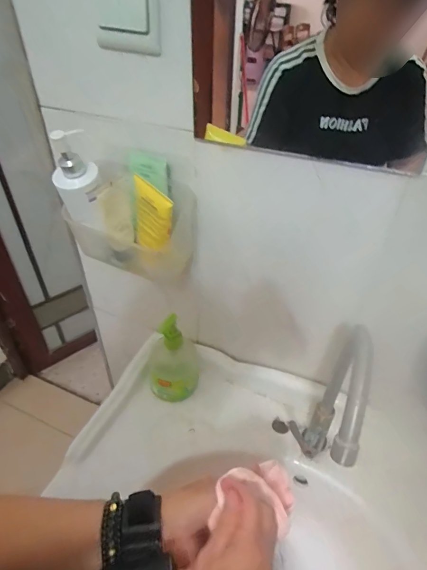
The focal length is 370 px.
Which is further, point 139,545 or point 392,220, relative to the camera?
point 392,220

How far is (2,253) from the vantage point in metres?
1.160

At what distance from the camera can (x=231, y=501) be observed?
336mm

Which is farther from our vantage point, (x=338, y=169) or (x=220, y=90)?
(x=220, y=90)

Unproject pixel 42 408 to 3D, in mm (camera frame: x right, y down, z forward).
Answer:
(-688, 497, 1468)

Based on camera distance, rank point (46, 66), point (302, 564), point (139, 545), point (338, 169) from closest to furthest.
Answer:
point (139, 545), point (338, 169), point (302, 564), point (46, 66)

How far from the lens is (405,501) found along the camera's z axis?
54.7 cm

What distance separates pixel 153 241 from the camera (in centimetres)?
45.0

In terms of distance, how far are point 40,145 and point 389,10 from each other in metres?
0.959

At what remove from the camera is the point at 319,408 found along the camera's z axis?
54.0 cm

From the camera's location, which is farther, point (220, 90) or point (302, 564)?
point (220, 90)

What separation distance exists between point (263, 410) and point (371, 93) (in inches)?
27.91

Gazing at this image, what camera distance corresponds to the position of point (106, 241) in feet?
1.633

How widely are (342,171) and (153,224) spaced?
0.722 ft

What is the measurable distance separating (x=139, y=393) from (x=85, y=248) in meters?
0.269

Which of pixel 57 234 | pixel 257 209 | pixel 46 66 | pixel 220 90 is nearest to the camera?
pixel 257 209

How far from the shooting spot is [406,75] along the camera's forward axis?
765 mm

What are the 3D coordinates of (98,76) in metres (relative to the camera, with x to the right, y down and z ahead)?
(-0.221, -0.401, 0.703)

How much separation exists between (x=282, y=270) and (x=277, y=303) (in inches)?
2.55

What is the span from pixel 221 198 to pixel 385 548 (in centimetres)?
55.6

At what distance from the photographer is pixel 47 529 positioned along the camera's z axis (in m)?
0.319

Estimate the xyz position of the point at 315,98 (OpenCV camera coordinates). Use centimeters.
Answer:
(22.6, -41.3, 81.0)

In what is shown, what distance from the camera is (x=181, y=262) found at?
0.572 m
